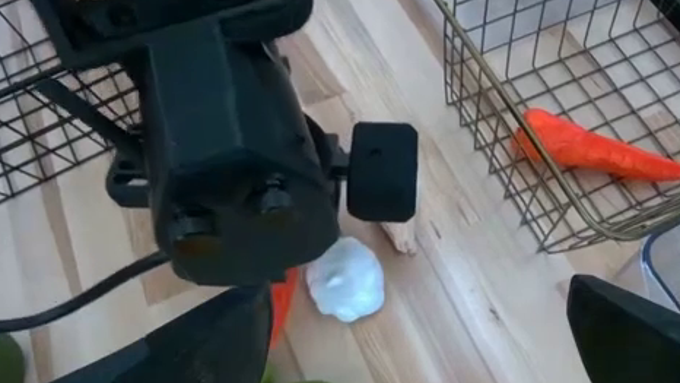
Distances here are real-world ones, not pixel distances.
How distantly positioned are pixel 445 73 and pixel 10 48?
43.0cm

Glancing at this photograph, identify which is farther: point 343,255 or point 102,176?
point 102,176

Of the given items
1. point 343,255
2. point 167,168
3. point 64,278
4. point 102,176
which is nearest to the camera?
point 167,168

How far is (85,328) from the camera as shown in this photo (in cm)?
36.7

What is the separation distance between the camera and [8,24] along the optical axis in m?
0.516

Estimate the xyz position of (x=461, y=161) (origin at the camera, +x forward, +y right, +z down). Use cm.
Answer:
(40.1, 10.5, -2.5)

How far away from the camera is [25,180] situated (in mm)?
431

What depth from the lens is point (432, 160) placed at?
0.405 metres

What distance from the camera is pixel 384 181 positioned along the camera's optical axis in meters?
0.263

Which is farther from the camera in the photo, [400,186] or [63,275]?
[63,275]

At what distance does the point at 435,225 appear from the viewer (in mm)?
378

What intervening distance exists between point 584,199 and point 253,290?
0.356 meters

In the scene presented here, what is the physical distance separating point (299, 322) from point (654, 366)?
0.300m

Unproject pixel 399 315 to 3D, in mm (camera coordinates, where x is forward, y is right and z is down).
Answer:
(349, 45, 93)

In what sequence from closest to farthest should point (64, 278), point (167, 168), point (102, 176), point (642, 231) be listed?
point (167, 168)
point (642, 231)
point (64, 278)
point (102, 176)

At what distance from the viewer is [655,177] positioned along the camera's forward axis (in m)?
0.358

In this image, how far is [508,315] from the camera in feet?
1.118

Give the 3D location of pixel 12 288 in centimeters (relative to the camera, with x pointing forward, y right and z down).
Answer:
(38.7, -25.7, 7.7)

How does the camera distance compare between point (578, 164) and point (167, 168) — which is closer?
point (167, 168)

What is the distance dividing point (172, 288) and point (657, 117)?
43.8 cm

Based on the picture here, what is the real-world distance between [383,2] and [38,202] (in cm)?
36.8

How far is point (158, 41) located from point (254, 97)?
37mm

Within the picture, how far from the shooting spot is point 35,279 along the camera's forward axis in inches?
15.30
